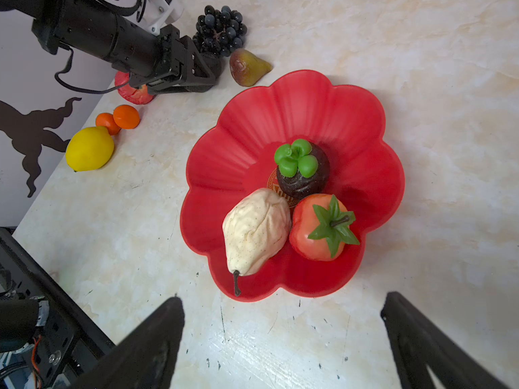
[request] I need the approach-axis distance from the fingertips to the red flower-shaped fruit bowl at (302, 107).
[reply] Roughly 0.248 m
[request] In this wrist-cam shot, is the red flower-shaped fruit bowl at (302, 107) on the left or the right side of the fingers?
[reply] Right
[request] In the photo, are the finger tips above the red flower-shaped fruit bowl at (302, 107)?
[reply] No
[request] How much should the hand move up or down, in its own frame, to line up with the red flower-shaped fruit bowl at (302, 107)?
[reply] Up: 0.033 m
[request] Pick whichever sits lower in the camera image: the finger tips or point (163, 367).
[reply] Point (163, 367)
